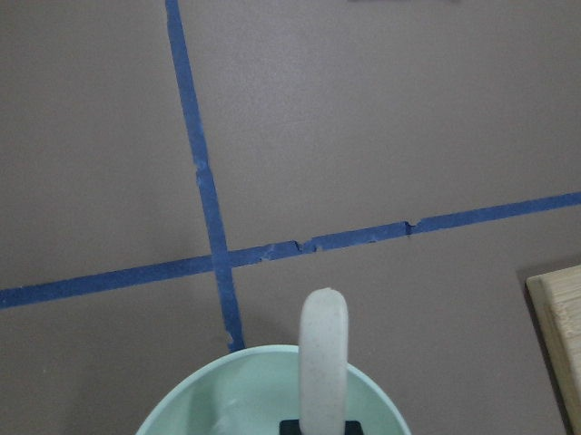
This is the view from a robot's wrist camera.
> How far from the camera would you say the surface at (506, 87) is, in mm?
333 mm
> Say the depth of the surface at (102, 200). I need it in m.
0.242 m
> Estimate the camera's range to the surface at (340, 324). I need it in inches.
5.0 in
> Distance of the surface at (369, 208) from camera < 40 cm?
Yep
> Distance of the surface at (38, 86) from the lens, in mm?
248 mm
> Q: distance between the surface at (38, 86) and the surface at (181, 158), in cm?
9.2 cm
